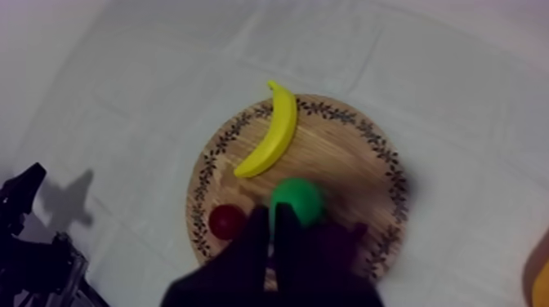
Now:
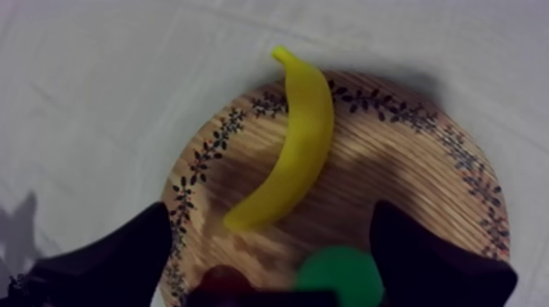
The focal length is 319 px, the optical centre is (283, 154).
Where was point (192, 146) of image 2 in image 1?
[218, 133]
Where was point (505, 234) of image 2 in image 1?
[403, 181]
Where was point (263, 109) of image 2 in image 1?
[260, 113]
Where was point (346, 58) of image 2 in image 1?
[308, 87]
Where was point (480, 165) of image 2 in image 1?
[383, 140]
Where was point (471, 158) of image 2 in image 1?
[377, 137]
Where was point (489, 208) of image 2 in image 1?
[391, 165]
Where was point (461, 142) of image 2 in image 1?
[371, 128]
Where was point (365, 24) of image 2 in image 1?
[320, 69]
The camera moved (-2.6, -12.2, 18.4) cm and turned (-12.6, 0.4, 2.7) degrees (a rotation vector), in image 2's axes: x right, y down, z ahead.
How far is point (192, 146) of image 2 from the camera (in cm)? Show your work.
Match in image 1: (218, 133)
Lens distortion: small
Corrected for the turn = (218, 133) rotated by (12.6, -0.4, -2.7) degrees = (210, 64)
Disparity in y = 64 - 146 = -82 px
Pixels from centre = 64 - 154 = -90 px
Depth = (focal length · move down - pixels from centre · move ahead) / disparity = (319 · (-12.2) - (-90) · 18.4) / (-82) = (-3891.8 - (-1656)) / (-82) = -2235.8 / (-82) = 27.3 cm
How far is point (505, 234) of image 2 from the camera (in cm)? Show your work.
Match in image 1: (403, 181)
Lens distortion: too large to triangulate
Depth by eye ≈ 20.2 cm
